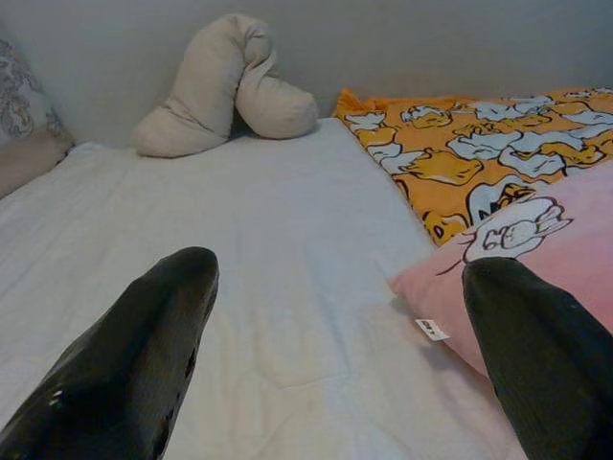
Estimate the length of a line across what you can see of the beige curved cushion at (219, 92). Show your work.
Actual size ≈ 26.5 cm
Edges: (209, 25), (227, 138)
Size in the image = √((227 − 209)² + (138 − 25)²) = 114 px
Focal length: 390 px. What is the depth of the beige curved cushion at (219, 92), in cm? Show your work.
Distance from the camera = focal length × actual size ÷ size in the image = 390 × 26.5 ÷ 114 = 90.7 cm
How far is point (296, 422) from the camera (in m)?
0.295
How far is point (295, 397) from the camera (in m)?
0.315
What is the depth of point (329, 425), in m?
0.290
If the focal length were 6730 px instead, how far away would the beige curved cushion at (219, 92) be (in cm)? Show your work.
Distance from the camera = focal length × actual size ÷ size in the image = 6730 × 26.5 ÷ 114 = 1564.4 cm
